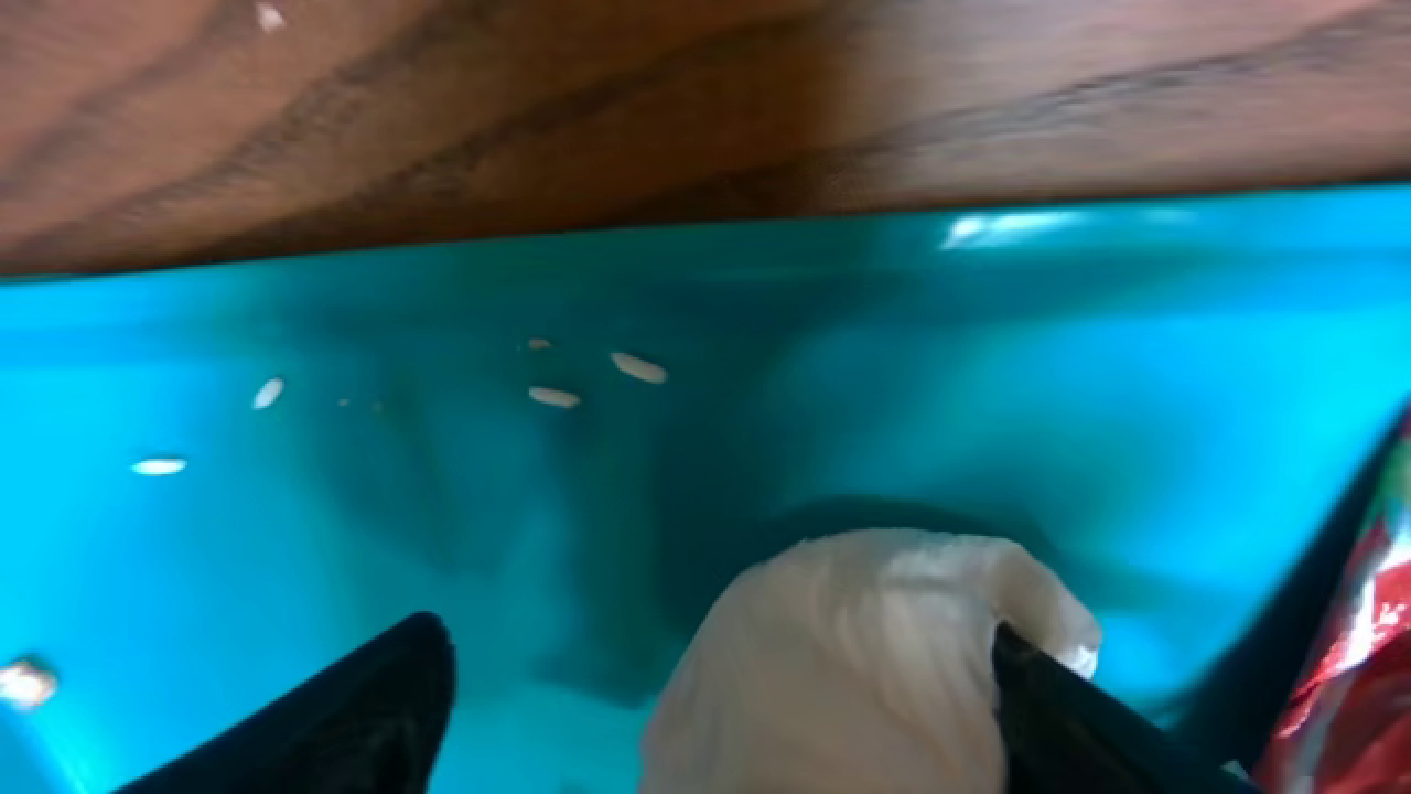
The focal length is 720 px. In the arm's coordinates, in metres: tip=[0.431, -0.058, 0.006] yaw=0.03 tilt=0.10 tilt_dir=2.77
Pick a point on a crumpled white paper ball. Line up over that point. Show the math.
Crumpled white paper ball: at (860, 664)
Where the gripper would land: (700, 653)
Offset right in the picture ≈ 0.019 m
Offset up in the picture ≈ 0.007 m
Picture right, in the arm's axes = (cos(yaw), sin(yaw)) = (cos(0.03), sin(0.03)) = (1.000, 0.030)
Picture up, in the arm's axes = (-sin(yaw), cos(yaw)) = (-0.030, 1.000)
Move = offset right × picture right + offset up × picture up = 0.019 × (1.000, 0.030) + 0.007 × (-0.030, 1.000) = (0.019, 0.008) m
Target = tip + move = (0.431, -0.058) + (0.019, 0.008) = (0.450, -0.050) m
Distance to move = √(0.019² + 0.008²) = 0.021 m
Lined up to begin with (within 0.02 m)? 0.021 ≥ 0.02, so no
